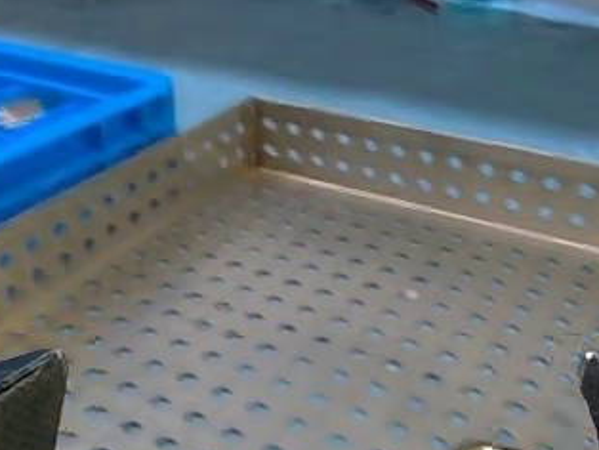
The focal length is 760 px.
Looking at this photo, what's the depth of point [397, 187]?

15.2 in

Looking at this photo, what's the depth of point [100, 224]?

12.7 in

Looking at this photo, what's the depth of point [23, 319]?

11.3 in

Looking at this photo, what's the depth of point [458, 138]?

14.3 in

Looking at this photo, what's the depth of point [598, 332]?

11.6 in

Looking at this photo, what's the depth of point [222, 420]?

9.6 in

